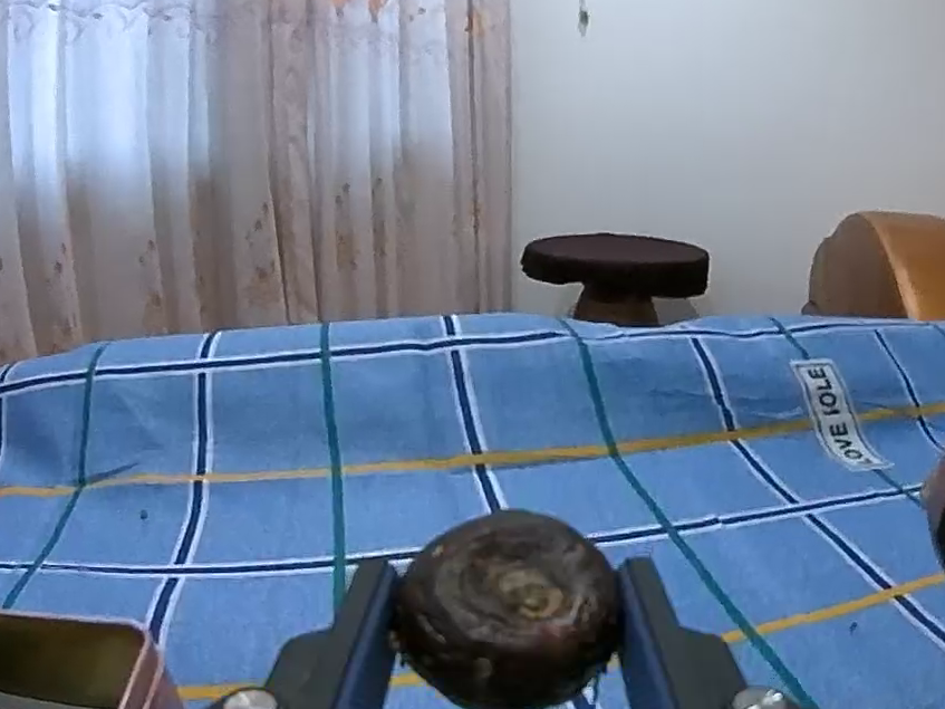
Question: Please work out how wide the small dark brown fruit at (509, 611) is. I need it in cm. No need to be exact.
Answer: Approx. 4 centimetres.

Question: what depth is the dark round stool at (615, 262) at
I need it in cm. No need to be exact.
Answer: Approx. 200 centimetres.

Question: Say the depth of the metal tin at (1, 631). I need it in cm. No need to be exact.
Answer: Approx. 18 centimetres.

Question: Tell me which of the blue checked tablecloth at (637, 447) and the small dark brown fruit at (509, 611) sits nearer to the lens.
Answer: The small dark brown fruit.

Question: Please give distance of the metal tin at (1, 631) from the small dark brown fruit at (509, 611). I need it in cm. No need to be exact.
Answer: Approx. 19 centimetres.

